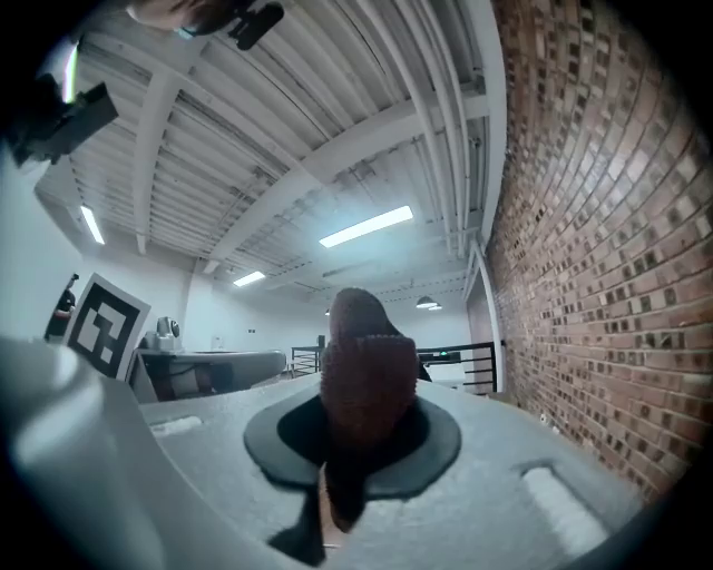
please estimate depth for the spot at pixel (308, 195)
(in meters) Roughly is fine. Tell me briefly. It's about 2.0 metres away.
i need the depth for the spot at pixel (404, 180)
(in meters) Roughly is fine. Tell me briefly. About 1.8 metres from the camera.
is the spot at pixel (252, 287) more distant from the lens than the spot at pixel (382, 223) Yep
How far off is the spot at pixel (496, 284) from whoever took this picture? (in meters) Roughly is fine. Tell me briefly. Depth: 2.0 metres.
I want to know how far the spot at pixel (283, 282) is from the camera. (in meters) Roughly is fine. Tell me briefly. 4.4 metres from the camera.
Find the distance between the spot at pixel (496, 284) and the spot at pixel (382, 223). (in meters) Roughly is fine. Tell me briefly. Close to 1.9 metres.
